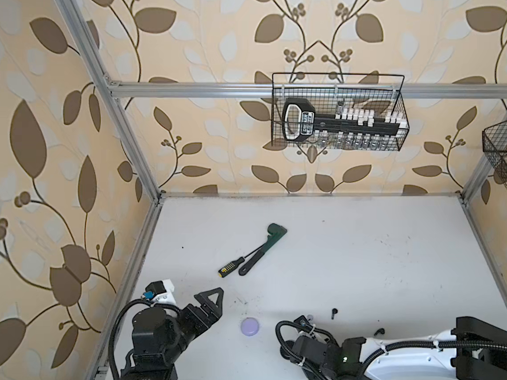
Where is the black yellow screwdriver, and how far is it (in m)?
(231, 266), 1.008 m
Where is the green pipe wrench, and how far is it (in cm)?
(277, 232), 109.7 cm
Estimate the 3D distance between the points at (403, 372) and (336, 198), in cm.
78.7
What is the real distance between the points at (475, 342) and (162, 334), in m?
0.513
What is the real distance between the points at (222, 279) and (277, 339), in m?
0.399
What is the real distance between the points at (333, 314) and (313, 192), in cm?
50.4
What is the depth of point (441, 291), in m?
0.977
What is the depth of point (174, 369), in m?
0.567
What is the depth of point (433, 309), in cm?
94.3
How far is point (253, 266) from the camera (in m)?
1.034
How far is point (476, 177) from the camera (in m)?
1.166
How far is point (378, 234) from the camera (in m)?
1.112
